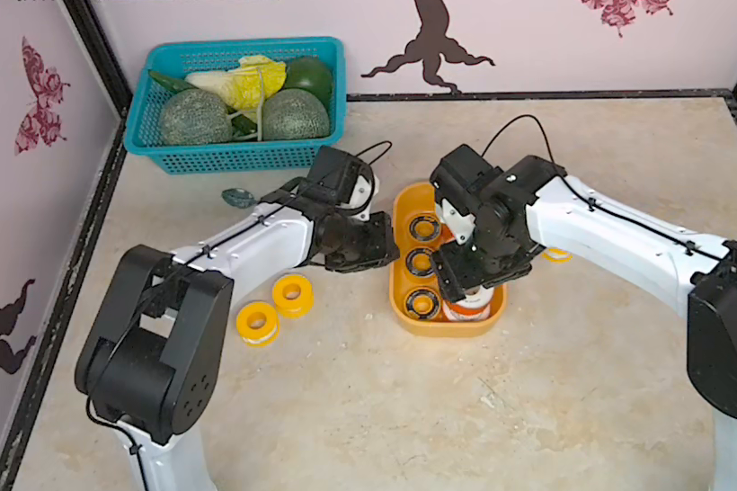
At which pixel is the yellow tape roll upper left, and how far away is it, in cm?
(294, 296), 96.2 cm
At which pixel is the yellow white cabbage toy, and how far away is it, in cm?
(244, 88), 113.1 cm
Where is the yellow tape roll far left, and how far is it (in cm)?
(257, 325), 93.2 cm
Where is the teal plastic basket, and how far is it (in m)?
(148, 146), 1.087 m
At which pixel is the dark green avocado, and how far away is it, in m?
(311, 73), 1.158 m
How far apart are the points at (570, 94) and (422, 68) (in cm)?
28.8
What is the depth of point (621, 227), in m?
0.574
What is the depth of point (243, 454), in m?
0.836
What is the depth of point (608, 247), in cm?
57.8
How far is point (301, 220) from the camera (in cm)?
67.5
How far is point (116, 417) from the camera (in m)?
0.530
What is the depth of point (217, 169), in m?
1.104
